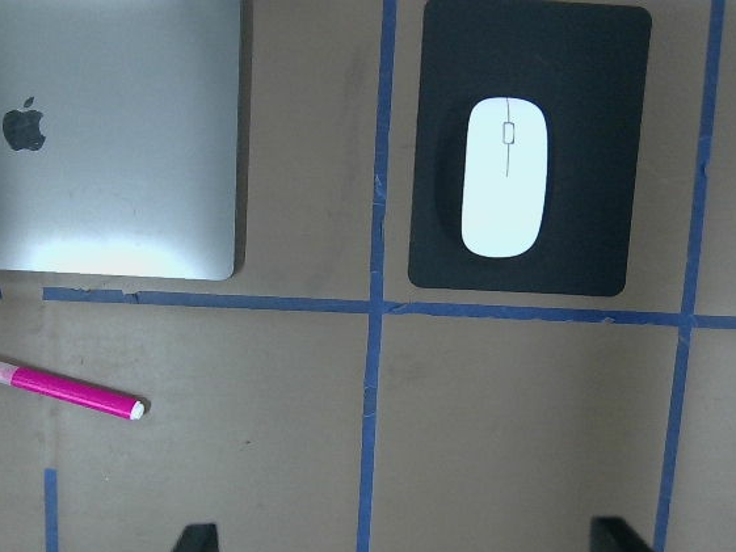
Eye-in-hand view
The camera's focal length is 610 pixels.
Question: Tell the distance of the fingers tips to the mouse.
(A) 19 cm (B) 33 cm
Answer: (B) 33 cm

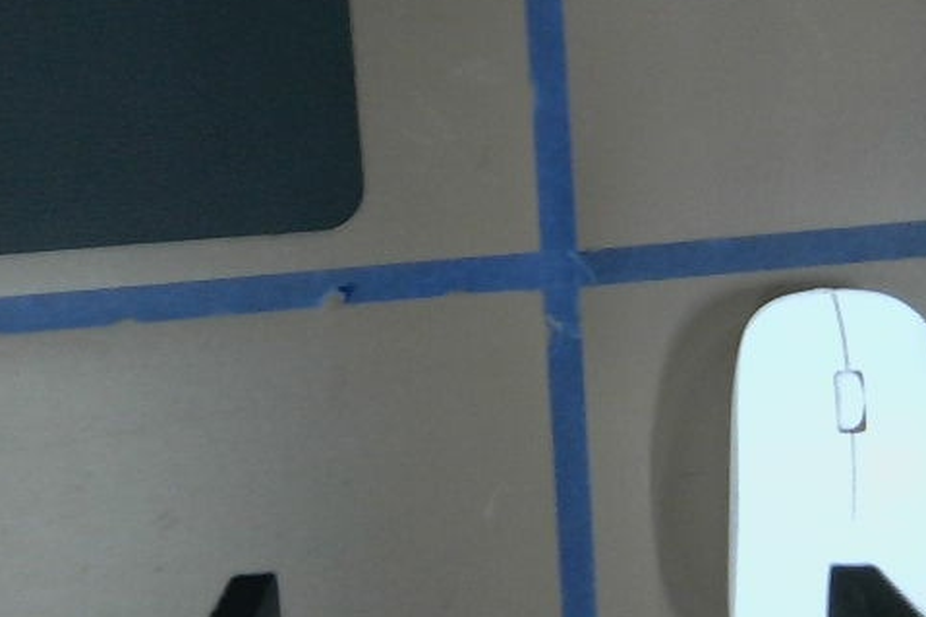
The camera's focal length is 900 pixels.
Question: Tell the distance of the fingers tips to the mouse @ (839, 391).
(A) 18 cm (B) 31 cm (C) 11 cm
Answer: (C) 11 cm

